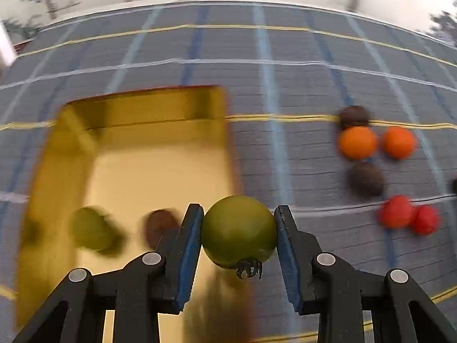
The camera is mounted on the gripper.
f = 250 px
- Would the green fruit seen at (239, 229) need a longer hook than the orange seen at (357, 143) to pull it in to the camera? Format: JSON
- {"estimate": "no"}
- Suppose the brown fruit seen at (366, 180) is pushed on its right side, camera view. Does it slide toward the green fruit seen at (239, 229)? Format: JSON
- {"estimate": "yes"}
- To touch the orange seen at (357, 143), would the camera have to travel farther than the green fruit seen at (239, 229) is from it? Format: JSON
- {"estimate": "yes"}
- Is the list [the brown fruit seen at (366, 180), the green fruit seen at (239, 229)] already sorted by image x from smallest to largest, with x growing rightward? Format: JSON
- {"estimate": "no"}
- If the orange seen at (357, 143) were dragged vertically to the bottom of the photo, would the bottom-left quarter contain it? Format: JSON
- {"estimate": "no"}
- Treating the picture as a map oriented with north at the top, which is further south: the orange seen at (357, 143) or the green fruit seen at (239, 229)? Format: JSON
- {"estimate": "the green fruit"}
